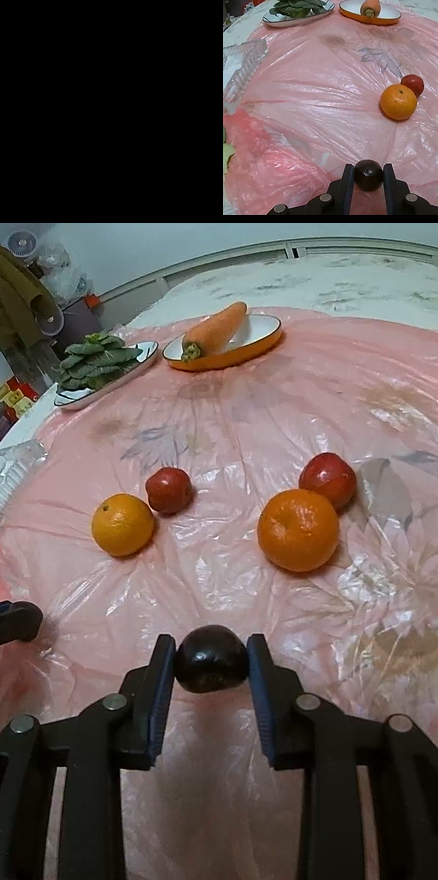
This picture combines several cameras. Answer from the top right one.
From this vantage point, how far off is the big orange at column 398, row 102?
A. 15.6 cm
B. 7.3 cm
A. 15.6 cm
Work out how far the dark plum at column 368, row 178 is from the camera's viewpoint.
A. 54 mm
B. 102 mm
B. 102 mm
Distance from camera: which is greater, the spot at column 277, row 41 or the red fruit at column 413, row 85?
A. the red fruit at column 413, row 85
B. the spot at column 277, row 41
B. the spot at column 277, row 41
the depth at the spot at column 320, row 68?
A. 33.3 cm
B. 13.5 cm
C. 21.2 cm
C. 21.2 cm
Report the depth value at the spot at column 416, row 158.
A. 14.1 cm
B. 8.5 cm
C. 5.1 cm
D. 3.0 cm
A. 14.1 cm
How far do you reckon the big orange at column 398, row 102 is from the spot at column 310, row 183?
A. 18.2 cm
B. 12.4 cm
B. 12.4 cm
